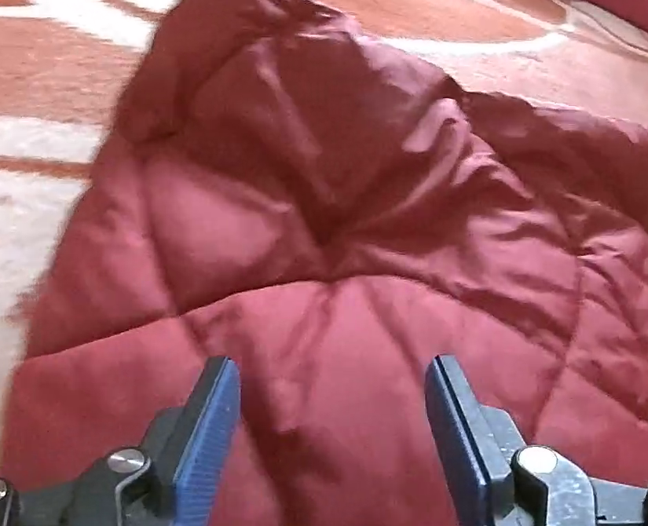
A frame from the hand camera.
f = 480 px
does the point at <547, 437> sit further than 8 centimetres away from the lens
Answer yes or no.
Yes

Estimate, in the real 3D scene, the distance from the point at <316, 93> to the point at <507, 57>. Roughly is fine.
~37 centimetres

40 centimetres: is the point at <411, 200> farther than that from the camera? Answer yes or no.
No

